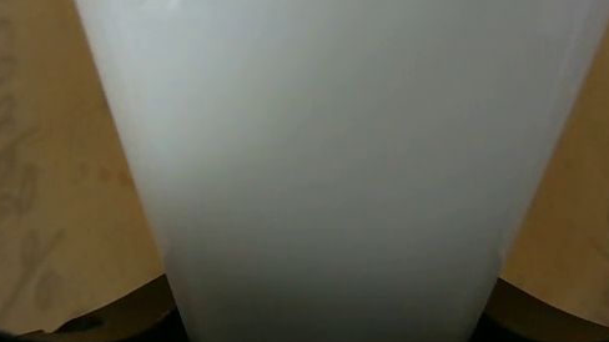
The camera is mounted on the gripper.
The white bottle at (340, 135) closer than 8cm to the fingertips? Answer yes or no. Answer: No.
